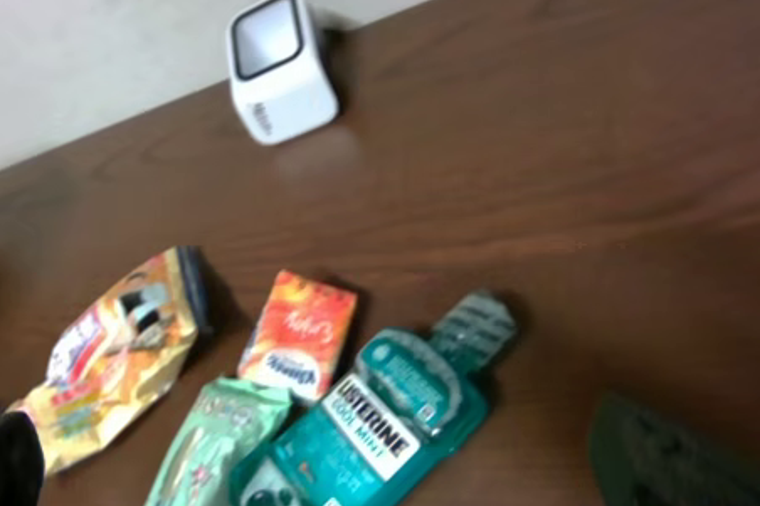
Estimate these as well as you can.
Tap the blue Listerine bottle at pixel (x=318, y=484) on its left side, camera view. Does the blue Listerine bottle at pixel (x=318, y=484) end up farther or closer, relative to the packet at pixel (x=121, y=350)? farther
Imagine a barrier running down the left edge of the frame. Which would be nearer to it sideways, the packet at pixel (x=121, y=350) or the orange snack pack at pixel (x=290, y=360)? the packet
